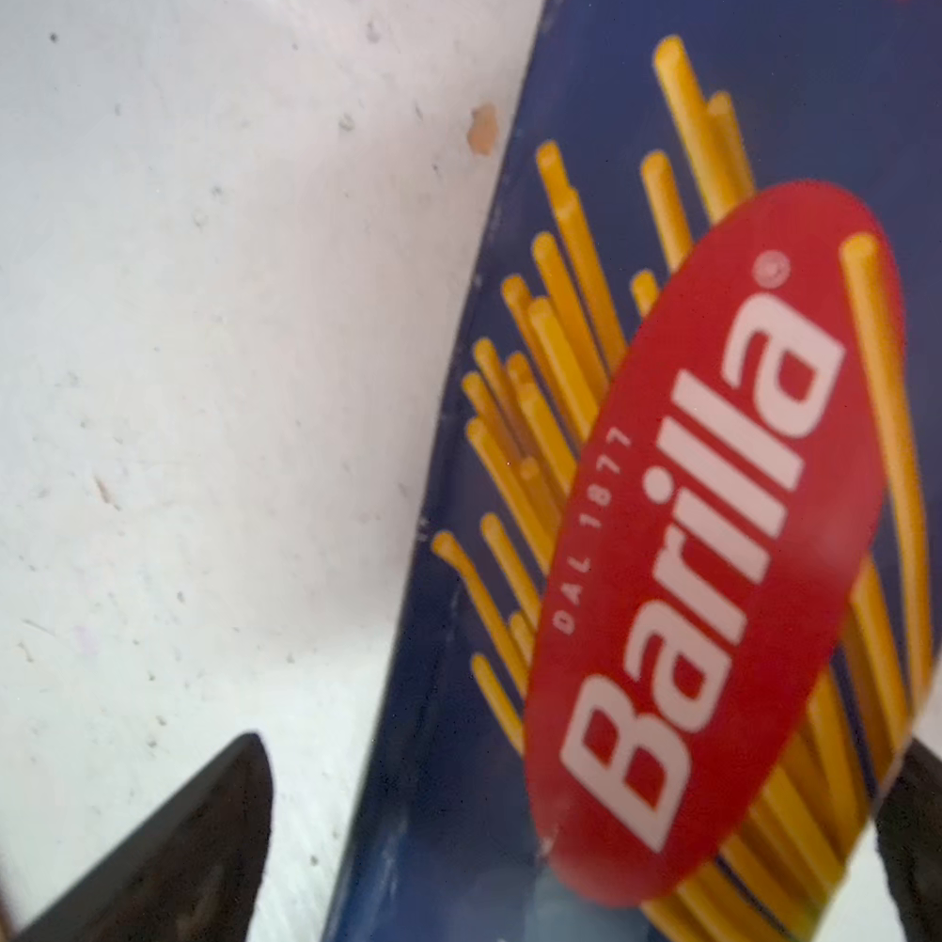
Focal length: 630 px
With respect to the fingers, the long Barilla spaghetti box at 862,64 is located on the right.
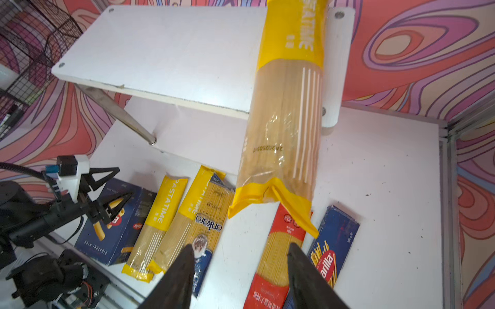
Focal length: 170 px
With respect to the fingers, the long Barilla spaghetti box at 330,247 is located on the right.
